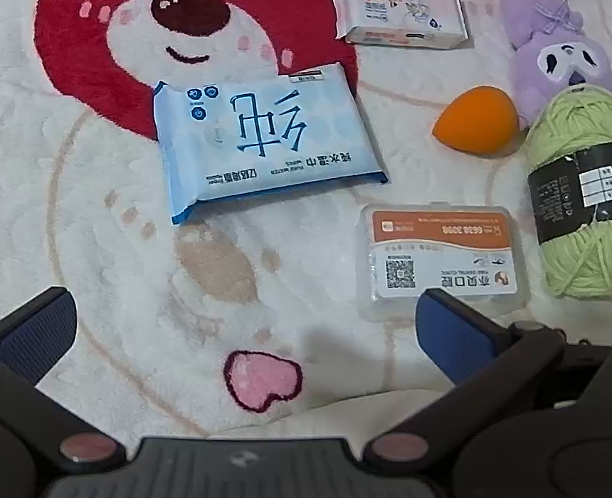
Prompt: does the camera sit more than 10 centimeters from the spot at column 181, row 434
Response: yes

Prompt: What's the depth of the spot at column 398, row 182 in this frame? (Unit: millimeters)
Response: approx. 314 millimeters

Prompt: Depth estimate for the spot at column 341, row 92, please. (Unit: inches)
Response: approx. 12.1 inches

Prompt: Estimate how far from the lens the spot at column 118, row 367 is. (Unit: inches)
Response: approx. 10.2 inches

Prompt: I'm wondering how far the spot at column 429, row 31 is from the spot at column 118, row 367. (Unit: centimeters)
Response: approx. 27.5 centimeters

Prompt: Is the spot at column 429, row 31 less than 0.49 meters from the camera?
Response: yes

